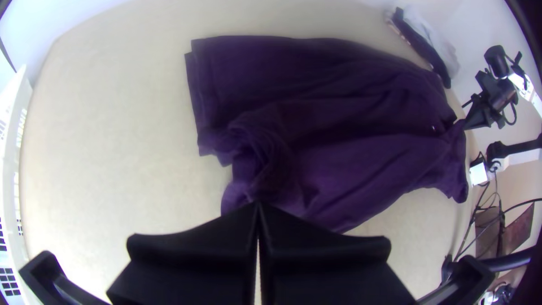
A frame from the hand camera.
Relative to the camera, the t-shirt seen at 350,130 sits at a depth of 198 mm.
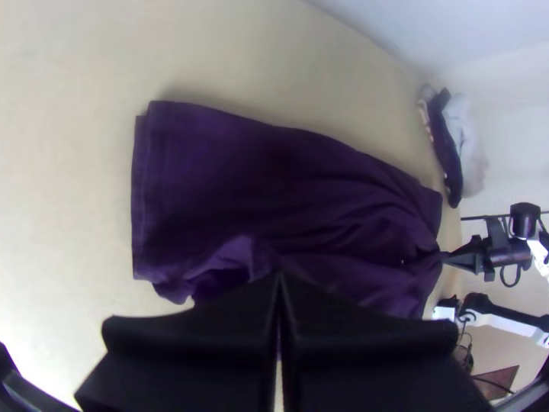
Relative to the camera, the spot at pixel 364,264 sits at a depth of 327 mm.
